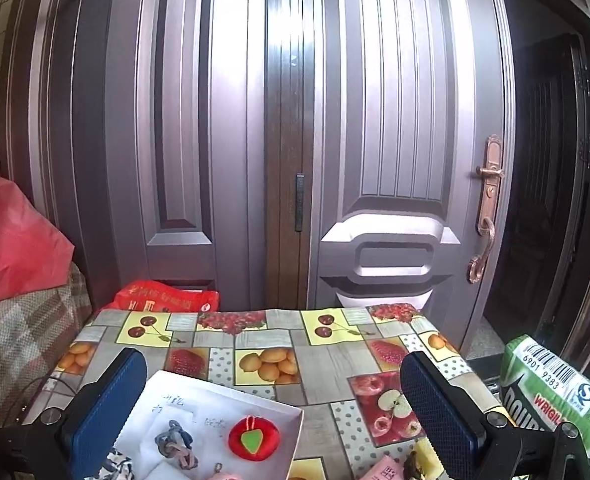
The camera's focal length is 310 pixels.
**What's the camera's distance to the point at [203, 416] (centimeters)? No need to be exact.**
approximately 40 centimeters

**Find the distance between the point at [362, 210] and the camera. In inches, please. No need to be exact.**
approximately 37 inches

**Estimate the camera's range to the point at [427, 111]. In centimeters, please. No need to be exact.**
approximately 85 centimeters

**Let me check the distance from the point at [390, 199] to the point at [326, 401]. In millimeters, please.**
approximately 658 millimeters

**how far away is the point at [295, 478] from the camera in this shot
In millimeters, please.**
approximately 319 millimeters

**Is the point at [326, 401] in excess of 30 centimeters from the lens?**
yes

